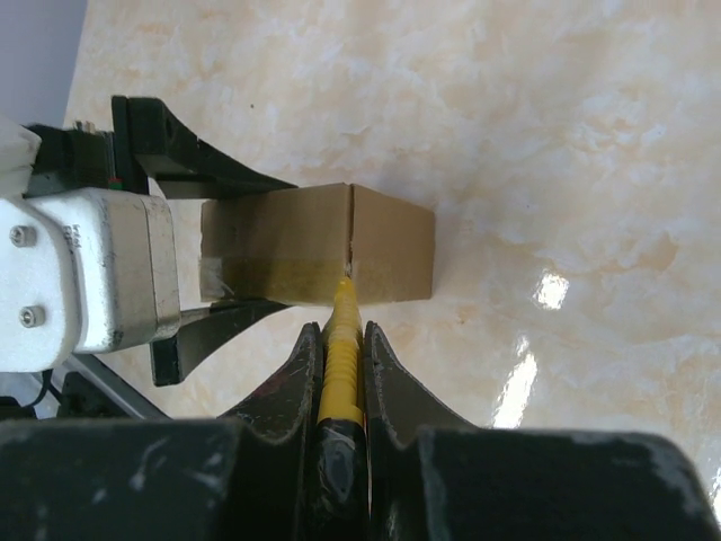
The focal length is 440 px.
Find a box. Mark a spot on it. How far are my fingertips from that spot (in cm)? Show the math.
Where the fingertips would meet: pixel (349, 334), depth: about 14.9 cm
Box: pixel (284, 245), depth: about 23.6 cm
Forward = object depth - fingertip depth = 23.6 - 14.9 = 8.7 cm
Right of the fingertips: about -3.7 cm
Down from the fingertips: about -3.6 cm
Distance = sqrt(forward^2 + right^2 + down^2) = sqrt(8.7^2 + (-3.7)^2 + (-3.6)^2) = 10.1 cm
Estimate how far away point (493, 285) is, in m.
0.281
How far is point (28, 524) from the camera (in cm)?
3.0
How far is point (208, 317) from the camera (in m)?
0.200
